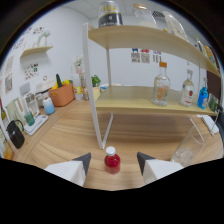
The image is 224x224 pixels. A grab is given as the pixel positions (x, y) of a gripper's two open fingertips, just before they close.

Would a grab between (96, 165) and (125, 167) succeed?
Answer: No

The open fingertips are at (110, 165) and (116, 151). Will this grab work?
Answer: Yes

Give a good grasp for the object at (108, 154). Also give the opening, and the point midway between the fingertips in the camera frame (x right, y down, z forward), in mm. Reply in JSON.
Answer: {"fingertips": [[108, 168], [115, 148]], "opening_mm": 53, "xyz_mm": [1, 98, 171]}

